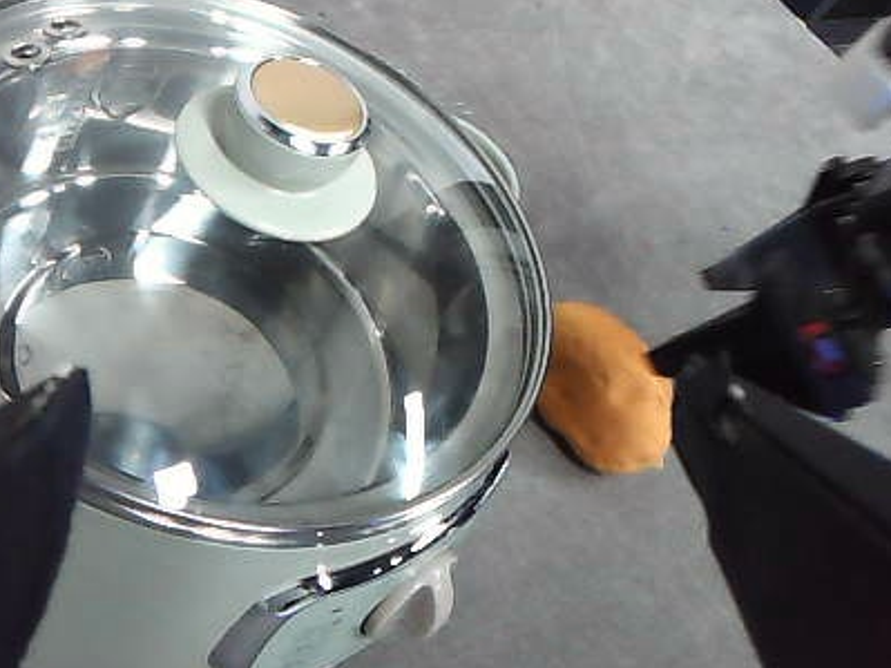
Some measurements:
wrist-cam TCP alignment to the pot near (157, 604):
Left by 6.6 centimeters and down by 14.5 centimeters.
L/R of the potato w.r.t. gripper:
Right.
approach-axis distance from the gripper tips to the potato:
31.0 centimeters.
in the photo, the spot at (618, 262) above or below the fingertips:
Above.
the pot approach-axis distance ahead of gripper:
12.1 centimeters.
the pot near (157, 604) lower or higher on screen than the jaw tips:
Lower.
